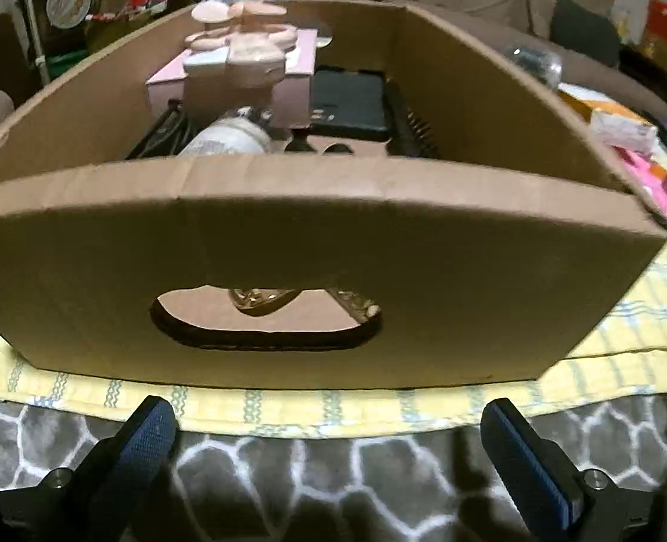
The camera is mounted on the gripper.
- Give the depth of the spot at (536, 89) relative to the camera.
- ~13.1 cm
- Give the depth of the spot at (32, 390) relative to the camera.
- ~11.5 cm
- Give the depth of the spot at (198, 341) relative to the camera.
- ~10.7 cm
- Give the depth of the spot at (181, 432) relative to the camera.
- ~11.6 cm
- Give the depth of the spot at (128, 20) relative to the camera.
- ~86.5 cm
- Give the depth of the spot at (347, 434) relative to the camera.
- ~12.1 cm
